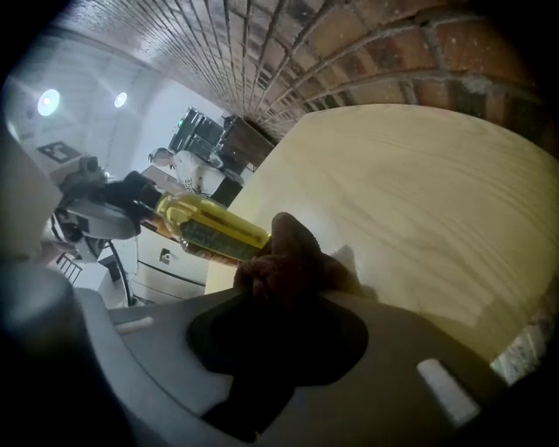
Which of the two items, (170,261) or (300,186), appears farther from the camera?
(170,261)

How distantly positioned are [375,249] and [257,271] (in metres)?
0.10

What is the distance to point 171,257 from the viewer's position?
1347 mm

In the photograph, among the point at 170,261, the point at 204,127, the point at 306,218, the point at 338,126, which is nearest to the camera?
the point at 306,218

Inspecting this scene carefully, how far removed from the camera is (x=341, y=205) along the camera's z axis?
13.9cm

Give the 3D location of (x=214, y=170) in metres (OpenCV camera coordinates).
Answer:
(-0.797, -0.570, 1.458)

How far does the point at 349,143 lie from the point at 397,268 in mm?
180

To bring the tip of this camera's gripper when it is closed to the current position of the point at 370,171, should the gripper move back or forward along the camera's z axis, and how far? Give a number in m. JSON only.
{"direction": "forward", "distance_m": 0.020}

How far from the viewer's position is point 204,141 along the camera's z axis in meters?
4.13

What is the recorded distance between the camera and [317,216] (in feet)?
0.52

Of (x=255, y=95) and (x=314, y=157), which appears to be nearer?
(x=314, y=157)

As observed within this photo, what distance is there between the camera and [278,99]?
44.8 centimetres

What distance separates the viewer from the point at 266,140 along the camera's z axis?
1.74 metres

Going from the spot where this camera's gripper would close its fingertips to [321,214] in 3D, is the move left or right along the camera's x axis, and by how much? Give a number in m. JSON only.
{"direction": "right", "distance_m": 0.057}

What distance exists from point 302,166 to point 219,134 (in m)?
5.39

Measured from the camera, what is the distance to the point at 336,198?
0.489 feet

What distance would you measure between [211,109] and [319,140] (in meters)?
5.43

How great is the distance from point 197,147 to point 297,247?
575.0 cm

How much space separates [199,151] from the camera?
13.936ft

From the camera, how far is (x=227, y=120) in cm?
237.8

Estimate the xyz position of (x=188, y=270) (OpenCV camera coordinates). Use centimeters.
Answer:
(-130.7, 75.0, 158.6)

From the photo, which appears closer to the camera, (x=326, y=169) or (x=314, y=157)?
(x=326, y=169)

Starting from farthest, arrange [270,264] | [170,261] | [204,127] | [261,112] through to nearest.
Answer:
[204,127] → [170,261] → [261,112] → [270,264]

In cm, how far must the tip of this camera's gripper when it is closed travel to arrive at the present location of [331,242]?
6.9

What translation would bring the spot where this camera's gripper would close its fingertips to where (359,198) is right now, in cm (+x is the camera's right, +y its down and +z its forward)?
(9.0, -7.3, 1.9)

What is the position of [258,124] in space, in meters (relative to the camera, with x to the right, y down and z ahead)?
(-0.284, -1.203, 1.487)
